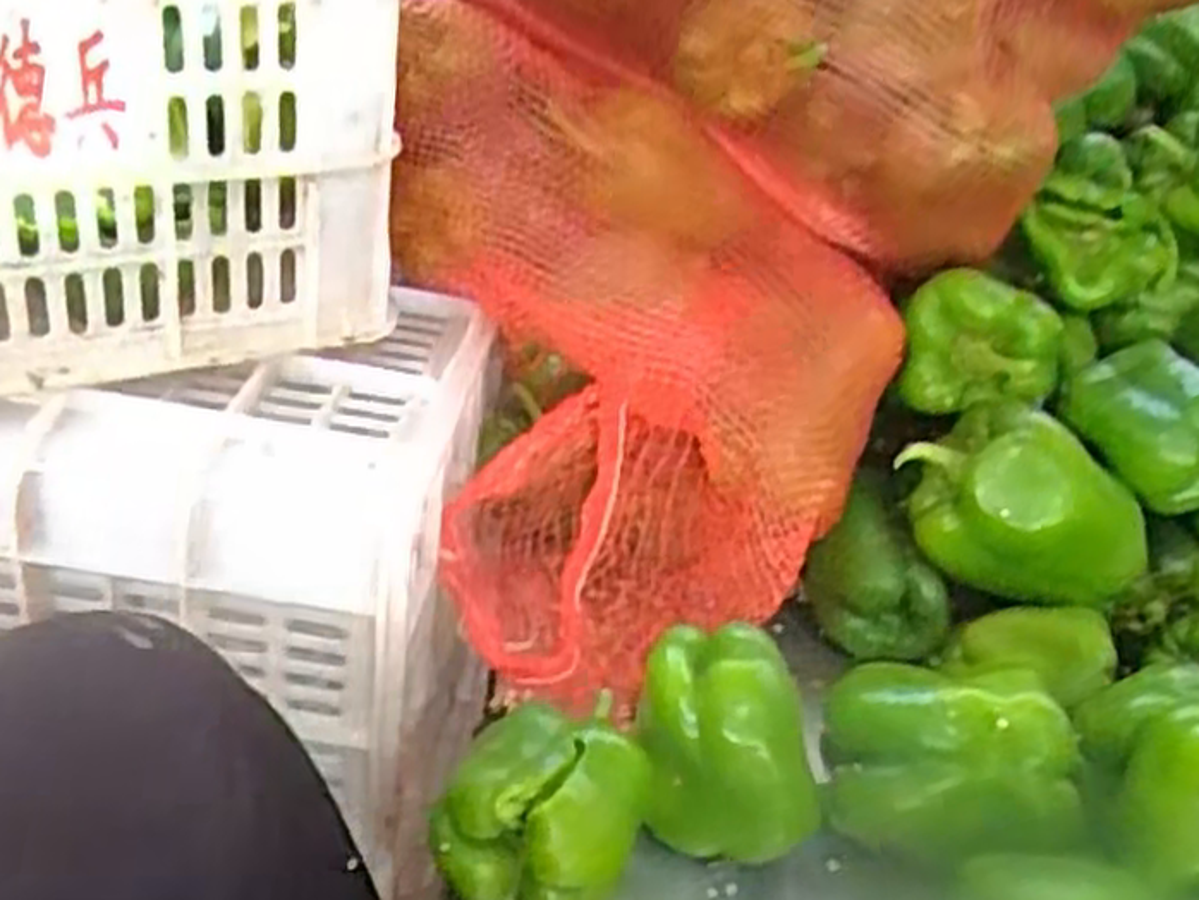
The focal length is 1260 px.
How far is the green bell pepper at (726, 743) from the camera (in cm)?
54.9
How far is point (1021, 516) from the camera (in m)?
0.629
